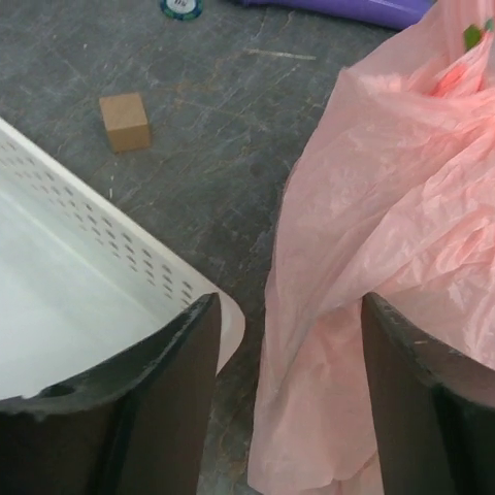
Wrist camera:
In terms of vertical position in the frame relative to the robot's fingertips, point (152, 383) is further down.
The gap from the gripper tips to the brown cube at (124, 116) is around 25.0 cm.
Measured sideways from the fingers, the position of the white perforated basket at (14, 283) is 18.6 cm to the left.
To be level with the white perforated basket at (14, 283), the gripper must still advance 9.1 cm.
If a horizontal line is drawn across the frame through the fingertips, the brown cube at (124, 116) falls above it.
